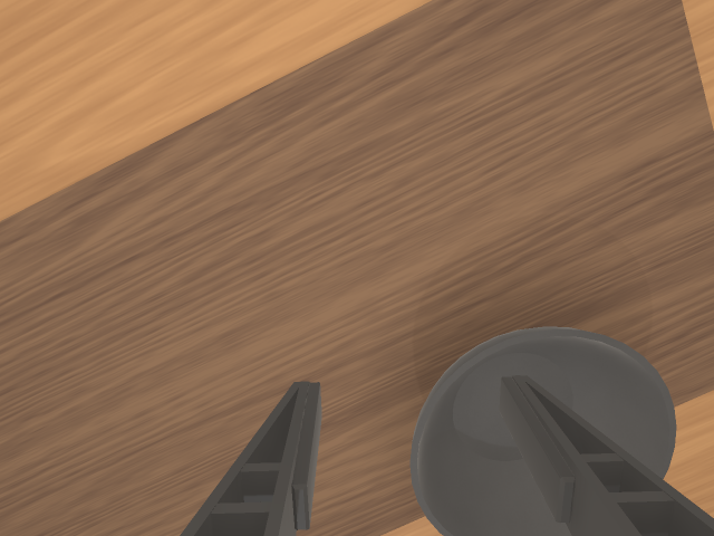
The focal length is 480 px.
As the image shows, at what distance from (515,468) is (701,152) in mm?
172

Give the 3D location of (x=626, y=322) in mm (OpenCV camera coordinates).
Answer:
(131, 26, 234)

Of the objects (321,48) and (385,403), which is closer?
(321,48)

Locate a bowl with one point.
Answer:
(481, 451)

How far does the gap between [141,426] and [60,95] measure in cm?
15.1

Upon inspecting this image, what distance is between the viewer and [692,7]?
0.649 ft

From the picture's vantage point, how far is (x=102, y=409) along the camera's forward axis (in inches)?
9.02

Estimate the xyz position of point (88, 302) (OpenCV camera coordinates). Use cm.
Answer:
(-11.9, 1.5, 21.4)

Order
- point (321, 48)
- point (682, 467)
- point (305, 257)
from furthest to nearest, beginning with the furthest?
1. point (682, 467)
2. point (305, 257)
3. point (321, 48)

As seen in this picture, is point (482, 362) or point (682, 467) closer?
point (482, 362)

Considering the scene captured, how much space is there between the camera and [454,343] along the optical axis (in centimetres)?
23.1

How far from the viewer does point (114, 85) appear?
0.192 m

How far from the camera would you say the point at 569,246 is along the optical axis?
22.1cm

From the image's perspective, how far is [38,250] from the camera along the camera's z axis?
207mm

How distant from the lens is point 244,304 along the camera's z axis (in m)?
0.219

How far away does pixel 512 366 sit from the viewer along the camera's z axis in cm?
23.2

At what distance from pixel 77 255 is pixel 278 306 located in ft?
0.292

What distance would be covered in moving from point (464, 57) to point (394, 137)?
4.2 cm
